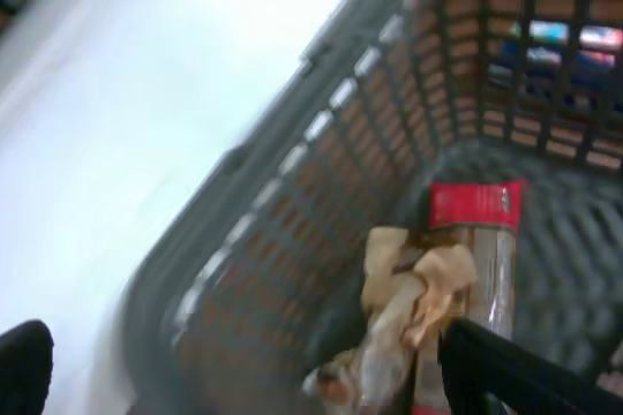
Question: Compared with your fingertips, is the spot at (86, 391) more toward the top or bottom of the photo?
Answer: bottom

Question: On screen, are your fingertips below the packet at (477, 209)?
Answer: yes

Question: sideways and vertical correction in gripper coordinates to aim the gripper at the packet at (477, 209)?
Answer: 22.6 centimetres to the right, 9.8 centimetres down

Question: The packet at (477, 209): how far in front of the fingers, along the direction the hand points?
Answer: 27.5 centimetres

